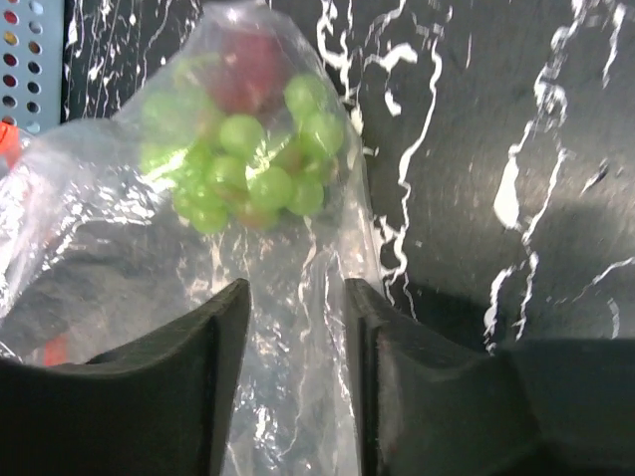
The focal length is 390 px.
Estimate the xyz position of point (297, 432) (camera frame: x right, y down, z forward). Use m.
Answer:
(-0.011, 0.103, 0.204)

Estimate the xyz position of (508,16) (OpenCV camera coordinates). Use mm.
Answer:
(73, -85, 149)

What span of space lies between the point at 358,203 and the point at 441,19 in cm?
8.4

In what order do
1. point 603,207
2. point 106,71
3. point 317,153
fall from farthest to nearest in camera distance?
point 106,71, point 317,153, point 603,207

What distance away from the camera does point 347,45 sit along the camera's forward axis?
186mm

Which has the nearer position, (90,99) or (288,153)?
(288,153)

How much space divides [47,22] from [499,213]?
35.6cm

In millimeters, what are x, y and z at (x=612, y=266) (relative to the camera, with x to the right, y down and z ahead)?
(102, 10, 134)

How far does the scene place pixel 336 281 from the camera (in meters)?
0.19

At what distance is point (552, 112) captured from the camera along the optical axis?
0.467ft

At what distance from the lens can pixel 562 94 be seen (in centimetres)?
14.1

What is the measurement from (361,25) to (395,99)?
0.04 meters

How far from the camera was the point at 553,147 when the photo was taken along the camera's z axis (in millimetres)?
142

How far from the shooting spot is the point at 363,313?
0.11 metres

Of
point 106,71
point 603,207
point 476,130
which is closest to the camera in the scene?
point 603,207

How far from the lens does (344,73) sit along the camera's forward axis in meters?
0.19

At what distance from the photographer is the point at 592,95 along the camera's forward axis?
136 mm

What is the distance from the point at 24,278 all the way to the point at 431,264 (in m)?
0.20

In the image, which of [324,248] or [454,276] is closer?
[454,276]

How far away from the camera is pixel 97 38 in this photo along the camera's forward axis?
11.61 inches

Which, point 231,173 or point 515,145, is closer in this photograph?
point 515,145

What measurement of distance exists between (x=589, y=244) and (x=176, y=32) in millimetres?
254
